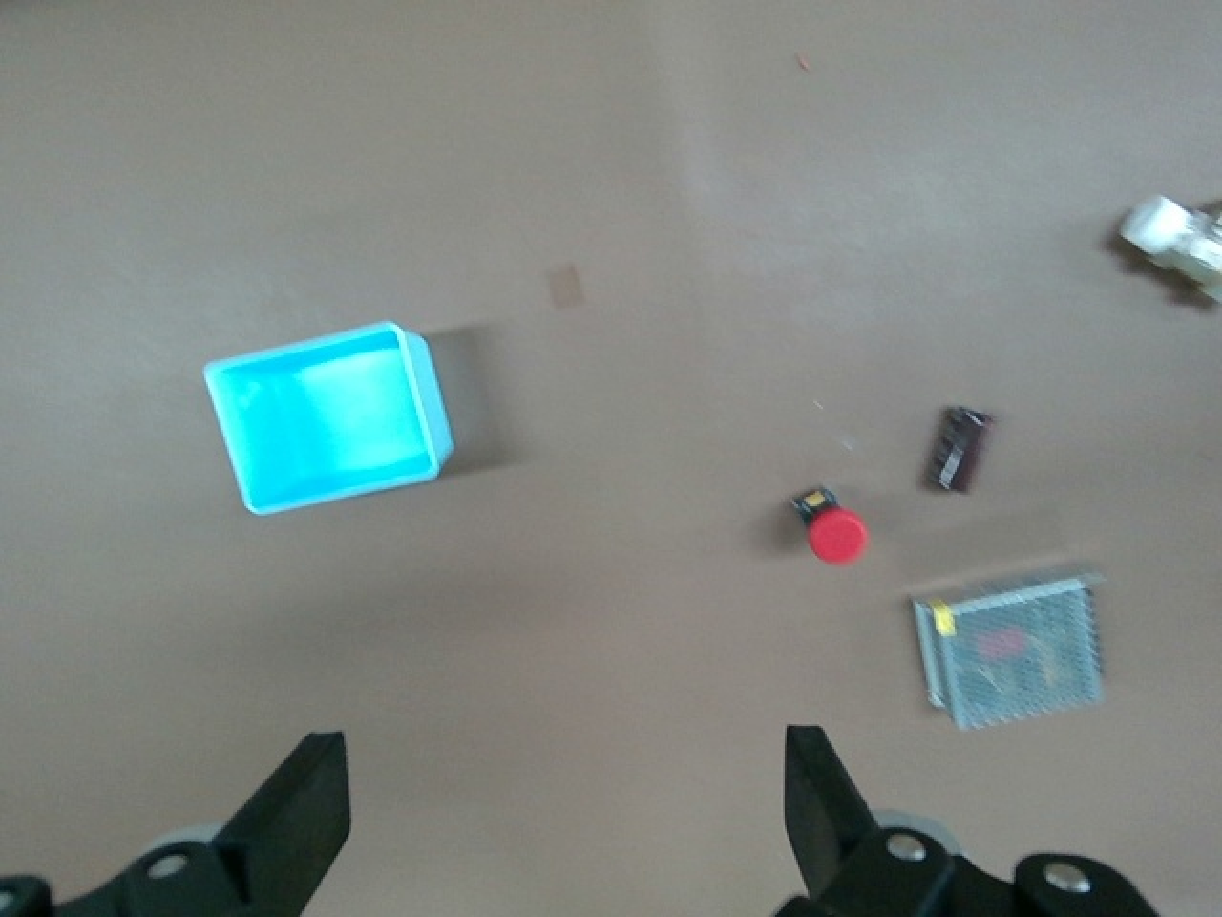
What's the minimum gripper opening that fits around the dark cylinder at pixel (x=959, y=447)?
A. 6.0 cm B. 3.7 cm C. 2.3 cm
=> B.
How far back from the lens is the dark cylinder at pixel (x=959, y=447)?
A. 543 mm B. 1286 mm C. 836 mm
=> A.
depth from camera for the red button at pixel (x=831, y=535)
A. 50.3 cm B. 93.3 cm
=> A.
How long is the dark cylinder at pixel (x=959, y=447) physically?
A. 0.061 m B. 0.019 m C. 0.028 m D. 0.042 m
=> A.
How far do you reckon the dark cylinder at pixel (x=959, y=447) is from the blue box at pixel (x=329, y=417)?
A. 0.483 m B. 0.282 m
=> A.
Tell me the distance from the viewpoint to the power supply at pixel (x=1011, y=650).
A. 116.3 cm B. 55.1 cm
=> B.
